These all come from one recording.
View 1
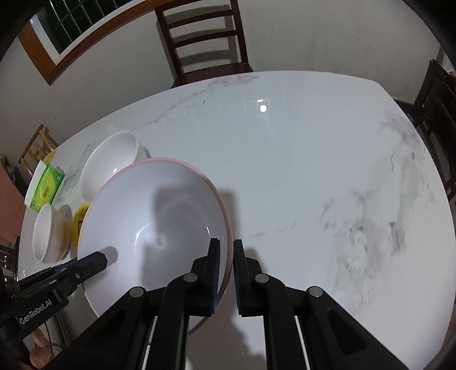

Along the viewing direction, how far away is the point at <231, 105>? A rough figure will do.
27 cm
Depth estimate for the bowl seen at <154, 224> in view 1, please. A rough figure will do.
18 cm
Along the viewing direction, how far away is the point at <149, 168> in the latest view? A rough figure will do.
15 cm
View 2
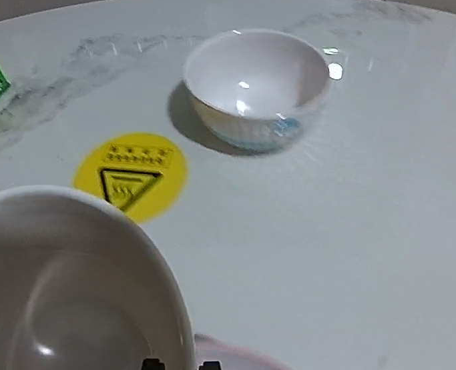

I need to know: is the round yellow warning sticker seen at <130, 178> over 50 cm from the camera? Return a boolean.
false
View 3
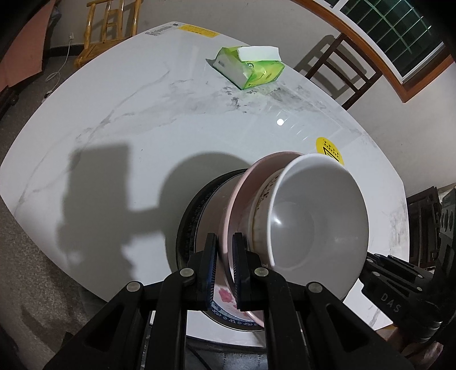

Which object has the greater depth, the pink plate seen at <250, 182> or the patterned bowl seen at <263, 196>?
the pink plate
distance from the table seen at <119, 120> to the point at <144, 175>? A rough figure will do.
10 cm
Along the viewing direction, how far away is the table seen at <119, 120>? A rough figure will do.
21 cm
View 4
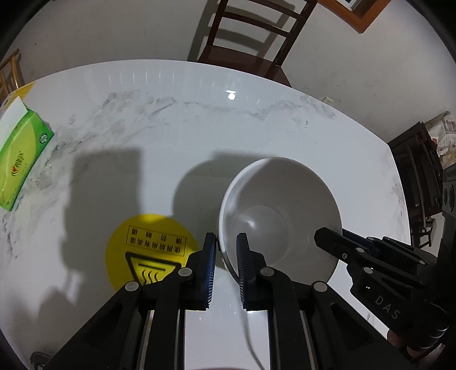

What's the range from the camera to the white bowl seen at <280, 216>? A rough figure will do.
17 cm
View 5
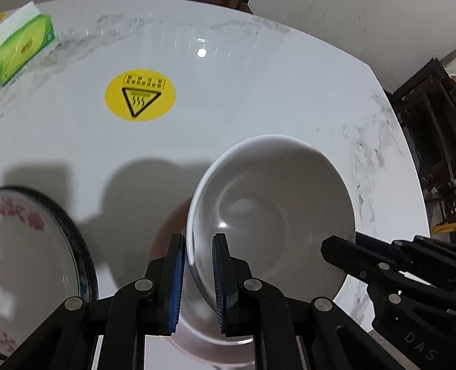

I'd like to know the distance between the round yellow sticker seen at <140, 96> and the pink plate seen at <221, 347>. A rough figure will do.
30 cm
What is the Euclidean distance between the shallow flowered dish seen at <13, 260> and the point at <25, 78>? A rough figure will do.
27 cm
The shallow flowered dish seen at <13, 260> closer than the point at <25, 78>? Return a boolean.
true
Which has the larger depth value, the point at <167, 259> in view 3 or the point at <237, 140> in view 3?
the point at <237, 140> in view 3
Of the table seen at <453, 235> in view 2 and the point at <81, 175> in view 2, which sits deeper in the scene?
the point at <81, 175> in view 2
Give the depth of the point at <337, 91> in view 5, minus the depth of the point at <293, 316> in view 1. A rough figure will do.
40 cm
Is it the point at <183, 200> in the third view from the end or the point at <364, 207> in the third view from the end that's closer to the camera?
the point at <364, 207> in the third view from the end
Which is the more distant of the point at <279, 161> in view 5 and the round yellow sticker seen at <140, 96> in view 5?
the round yellow sticker seen at <140, 96> in view 5
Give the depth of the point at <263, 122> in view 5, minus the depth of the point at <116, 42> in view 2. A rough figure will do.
-12 cm
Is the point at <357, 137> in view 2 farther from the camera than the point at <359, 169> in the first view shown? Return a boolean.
true
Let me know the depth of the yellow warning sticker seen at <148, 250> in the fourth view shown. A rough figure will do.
15 cm
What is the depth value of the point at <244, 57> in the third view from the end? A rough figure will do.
25 cm
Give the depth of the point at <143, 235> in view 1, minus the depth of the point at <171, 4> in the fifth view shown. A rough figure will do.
-20 cm
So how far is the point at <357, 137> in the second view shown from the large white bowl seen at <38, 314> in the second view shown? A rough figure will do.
29 cm
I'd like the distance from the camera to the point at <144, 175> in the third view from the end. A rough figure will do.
20 cm
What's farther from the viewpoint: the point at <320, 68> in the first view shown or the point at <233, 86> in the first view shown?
the point at <320, 68> in the first view shown
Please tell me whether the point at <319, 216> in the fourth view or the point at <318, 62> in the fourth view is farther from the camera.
the point at <318, 62> in the fourth view
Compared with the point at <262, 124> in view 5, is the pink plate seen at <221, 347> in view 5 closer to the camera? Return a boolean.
true
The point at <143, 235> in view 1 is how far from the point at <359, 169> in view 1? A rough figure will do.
28 cm
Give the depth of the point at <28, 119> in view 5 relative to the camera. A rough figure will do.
21 cm
